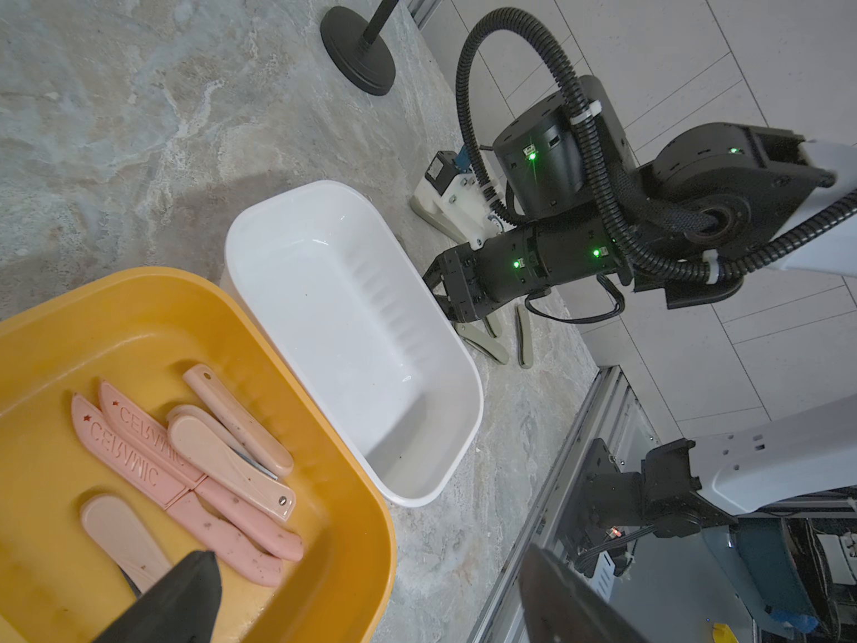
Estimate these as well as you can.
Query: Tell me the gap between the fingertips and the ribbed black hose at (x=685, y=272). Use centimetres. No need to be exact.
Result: Approx. 26 cm
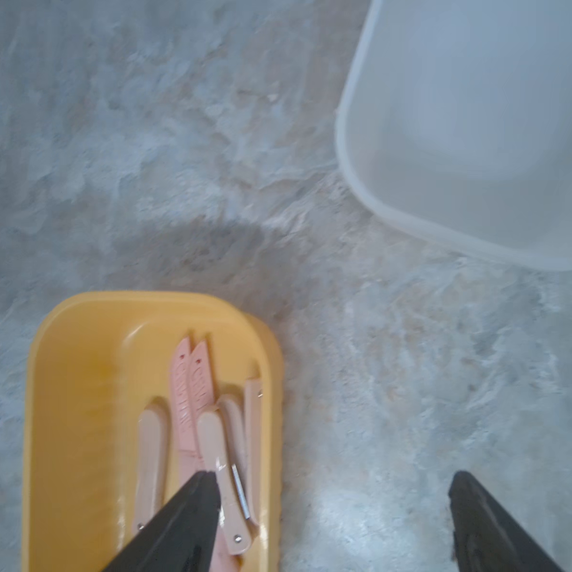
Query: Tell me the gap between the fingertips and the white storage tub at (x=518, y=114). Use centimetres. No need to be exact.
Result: Approx. 25 cm
